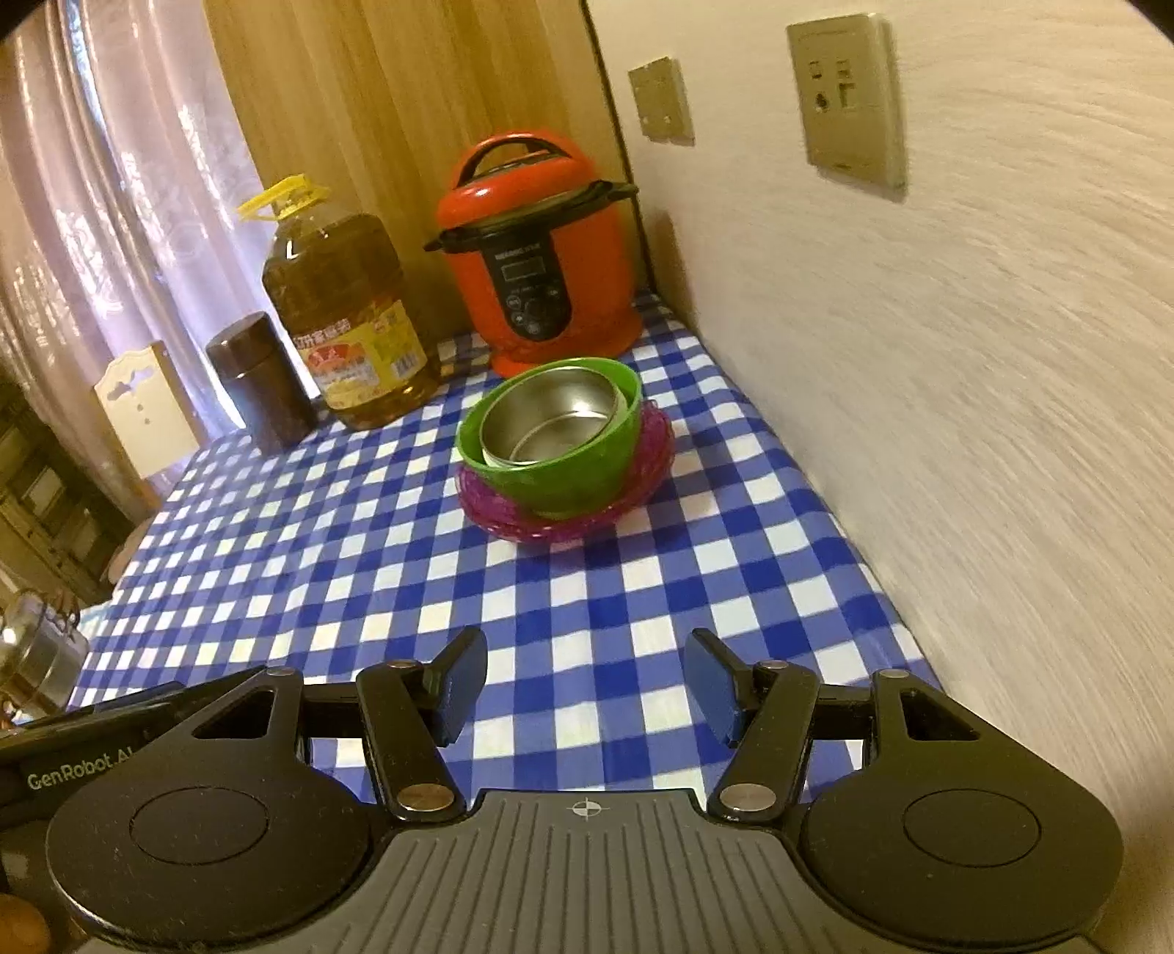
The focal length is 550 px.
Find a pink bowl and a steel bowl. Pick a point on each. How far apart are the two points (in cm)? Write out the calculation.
Pink bowl: at (483, 505), depth ≈ 43.7 cm
Steel bowl: at (556, 409), depth ≈ 46.2 cm
Gap across the image ≈ 10.0 cm
Depth gap = 46.2 - 43.7 = 2.5 cm
Distance = √(gap across the image² + depth gap²) = √(10.0² + 2.5²) = 10.3 cm
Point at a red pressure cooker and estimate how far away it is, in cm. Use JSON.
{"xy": [532, 240], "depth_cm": 52.0}
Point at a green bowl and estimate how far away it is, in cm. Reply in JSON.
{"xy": [580, 481], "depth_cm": 38.6}
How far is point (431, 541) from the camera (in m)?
0.49
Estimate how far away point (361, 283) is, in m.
0.58
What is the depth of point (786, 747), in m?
0.07
